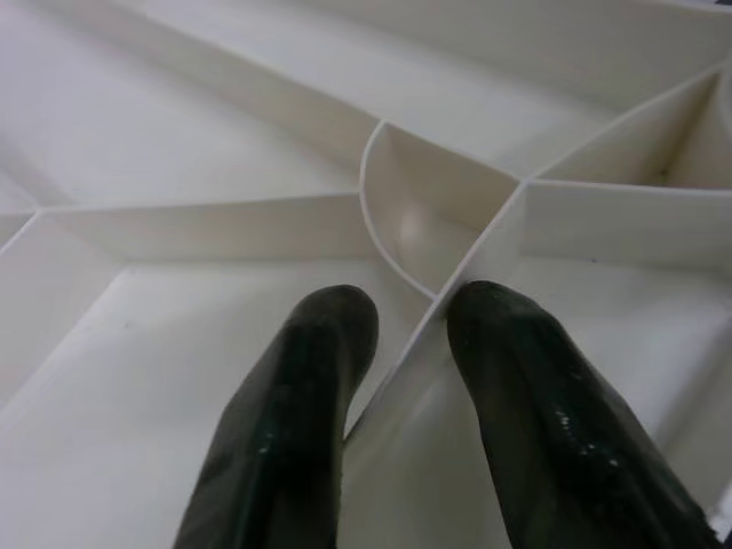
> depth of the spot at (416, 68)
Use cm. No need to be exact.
Roughly 16cm
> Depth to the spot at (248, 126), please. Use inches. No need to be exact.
Roughly 7in
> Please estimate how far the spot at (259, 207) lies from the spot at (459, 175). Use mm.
Roughly 51mm
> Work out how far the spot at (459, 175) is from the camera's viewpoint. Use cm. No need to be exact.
Roughly 11cm
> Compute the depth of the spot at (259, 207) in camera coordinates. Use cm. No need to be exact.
Roughly 12cm
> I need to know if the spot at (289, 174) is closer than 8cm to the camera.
No
